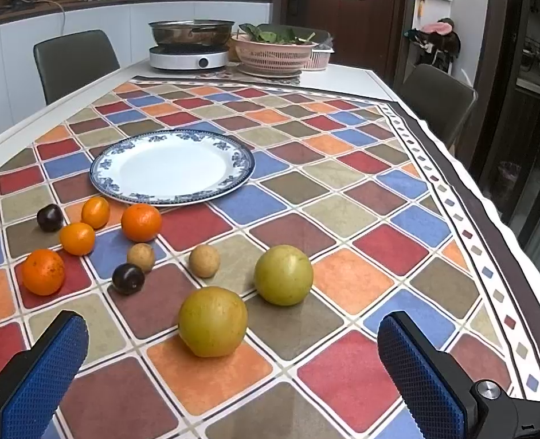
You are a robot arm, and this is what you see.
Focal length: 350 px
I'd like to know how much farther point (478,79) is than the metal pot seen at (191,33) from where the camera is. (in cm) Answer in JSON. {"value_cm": 79.2}
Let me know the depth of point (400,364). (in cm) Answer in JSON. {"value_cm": 9.6}
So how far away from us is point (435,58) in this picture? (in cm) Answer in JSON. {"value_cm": 188.2}
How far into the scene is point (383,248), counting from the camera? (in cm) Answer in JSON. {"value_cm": 35.9}
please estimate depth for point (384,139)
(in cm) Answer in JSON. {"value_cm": 62.5}
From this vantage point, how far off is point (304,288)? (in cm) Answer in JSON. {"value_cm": 26.9}
